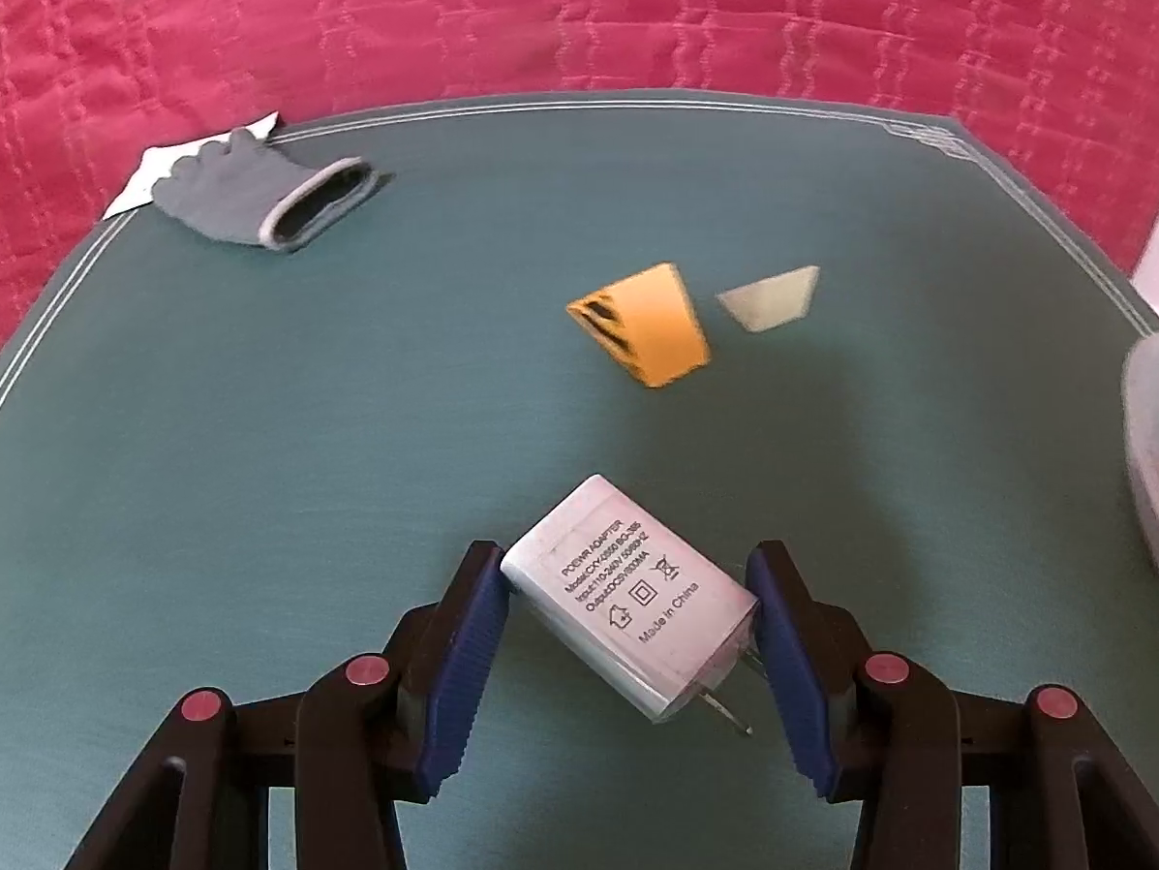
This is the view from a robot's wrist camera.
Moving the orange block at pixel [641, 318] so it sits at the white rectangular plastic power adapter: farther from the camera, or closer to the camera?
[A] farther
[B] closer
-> [B]
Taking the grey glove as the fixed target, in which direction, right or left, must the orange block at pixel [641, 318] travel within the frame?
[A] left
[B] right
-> [A]
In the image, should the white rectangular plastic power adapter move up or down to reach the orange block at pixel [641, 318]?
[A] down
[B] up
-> [B]
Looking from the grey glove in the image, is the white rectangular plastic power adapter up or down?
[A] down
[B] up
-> [A]
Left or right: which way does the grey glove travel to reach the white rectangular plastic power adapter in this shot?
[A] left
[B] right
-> [B]
